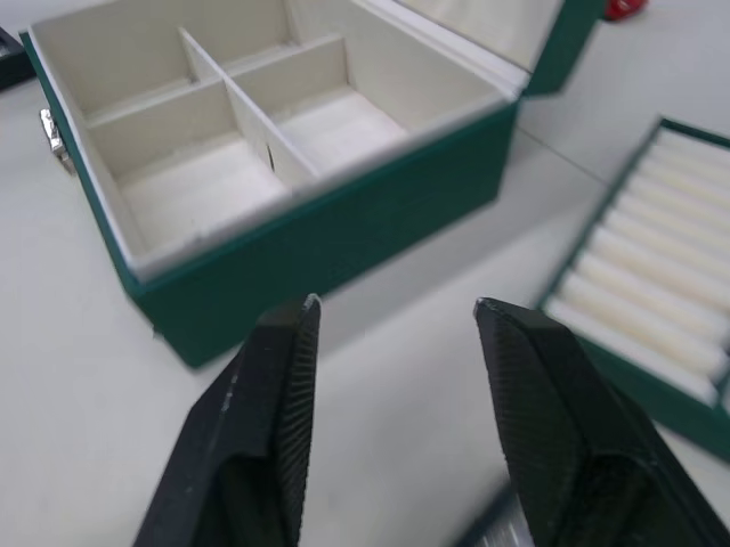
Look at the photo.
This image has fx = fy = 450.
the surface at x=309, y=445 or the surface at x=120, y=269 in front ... The surface at x=309, y=445.
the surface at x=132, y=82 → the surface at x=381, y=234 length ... 219 millimetres.
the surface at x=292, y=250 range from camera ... 167 millimetres.
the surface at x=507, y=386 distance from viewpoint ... 82 millimetres.
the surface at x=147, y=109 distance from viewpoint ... 236 millimetres.
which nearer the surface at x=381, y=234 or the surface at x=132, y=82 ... The surface at x=381, y=234.
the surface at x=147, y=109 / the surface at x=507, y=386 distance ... 236 millimetres.
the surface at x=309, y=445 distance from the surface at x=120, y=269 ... 101 millimetres.
